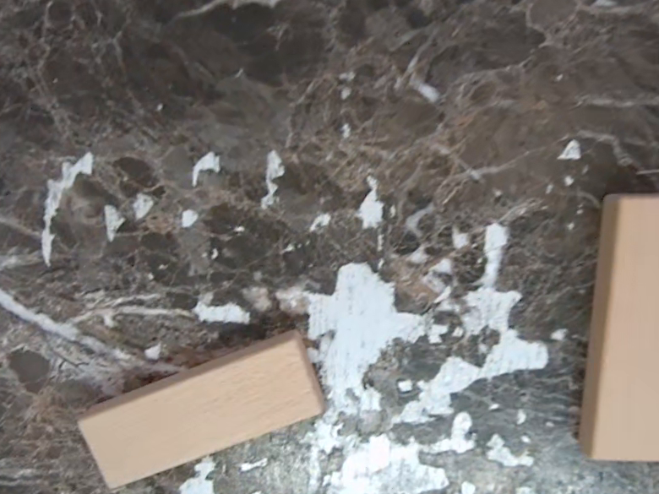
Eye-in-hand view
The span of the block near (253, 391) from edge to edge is 3.1 cm.
